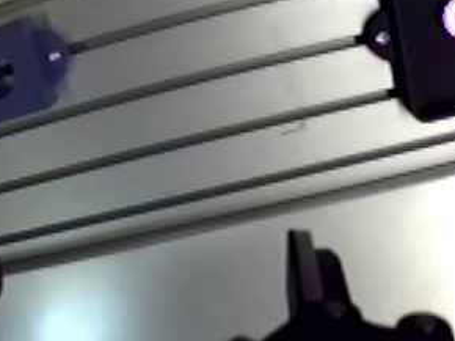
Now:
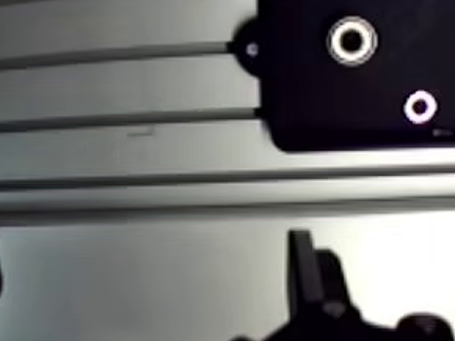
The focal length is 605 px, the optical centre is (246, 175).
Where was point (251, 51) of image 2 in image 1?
[381, 39]
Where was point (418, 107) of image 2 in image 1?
out of view
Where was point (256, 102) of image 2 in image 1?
[390, 84]
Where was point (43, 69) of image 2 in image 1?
[191, 88]
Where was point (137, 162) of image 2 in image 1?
[291, 157]
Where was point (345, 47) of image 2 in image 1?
out of view
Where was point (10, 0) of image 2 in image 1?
[147, 29]
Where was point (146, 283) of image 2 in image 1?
hidden
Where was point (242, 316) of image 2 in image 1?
[400, 279]
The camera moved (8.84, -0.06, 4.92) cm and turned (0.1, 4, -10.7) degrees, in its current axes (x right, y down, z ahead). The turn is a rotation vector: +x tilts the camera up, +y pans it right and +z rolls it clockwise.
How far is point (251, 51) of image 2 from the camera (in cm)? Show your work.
In image 1: (381, 39)
Lens distortion: too large to triangulate
Estimated depth: about 41.6 cm
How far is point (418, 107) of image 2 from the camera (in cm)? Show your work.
In image 1: out of view, so can't triangulate
Estimated depth: about 43.7 cm
